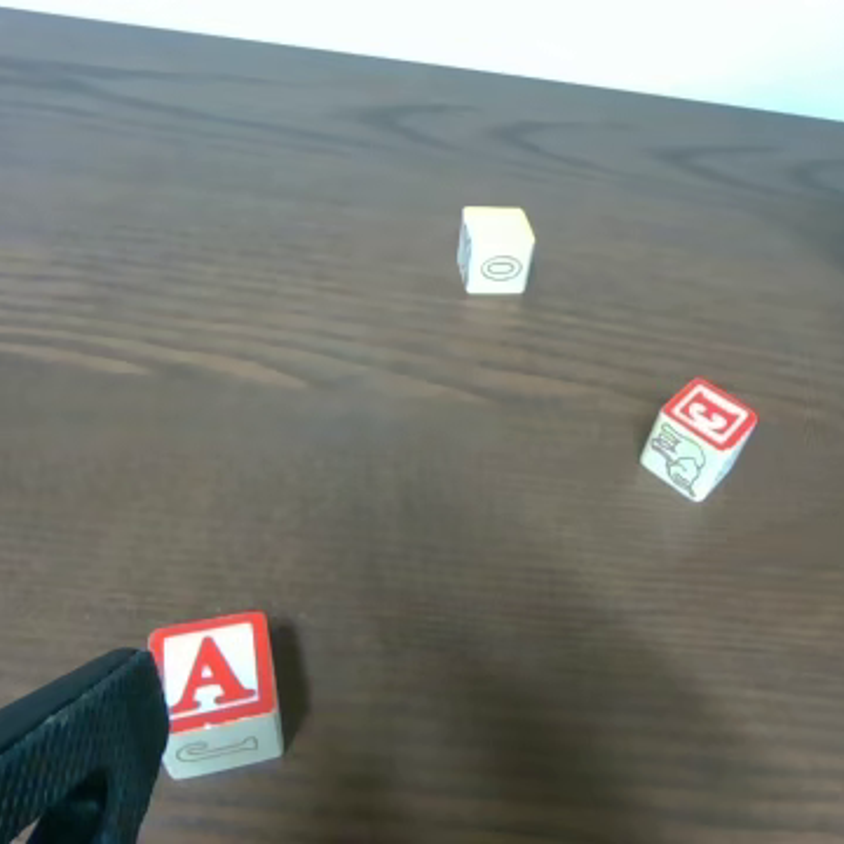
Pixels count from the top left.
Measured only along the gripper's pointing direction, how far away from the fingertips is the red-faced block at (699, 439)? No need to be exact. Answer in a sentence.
Projected onto the approach axis, the distance from the fingertips to the red-faced block at (699, 439) comes to 18cm.

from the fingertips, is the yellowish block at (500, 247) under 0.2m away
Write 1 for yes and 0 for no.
0

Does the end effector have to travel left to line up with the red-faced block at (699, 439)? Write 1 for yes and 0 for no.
0

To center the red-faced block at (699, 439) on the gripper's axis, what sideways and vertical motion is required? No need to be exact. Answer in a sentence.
To center the red-faced block at (699, 439) on the tool axis, the gripper moves 7cm right and 6cm down.

